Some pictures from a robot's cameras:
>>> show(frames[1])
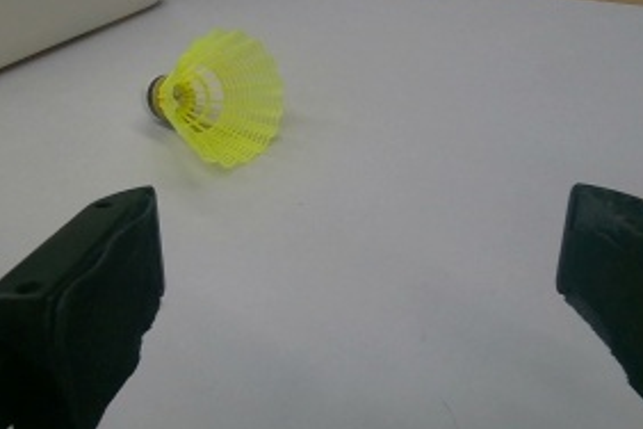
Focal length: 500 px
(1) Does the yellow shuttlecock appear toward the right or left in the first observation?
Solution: Left
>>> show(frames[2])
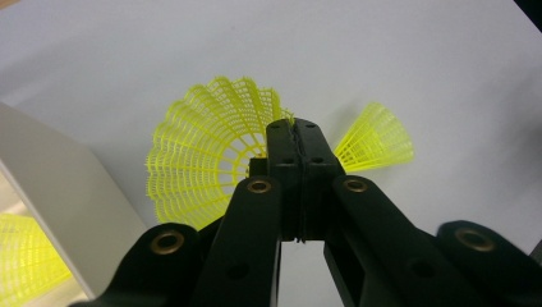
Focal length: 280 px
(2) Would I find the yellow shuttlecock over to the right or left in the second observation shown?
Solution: Right
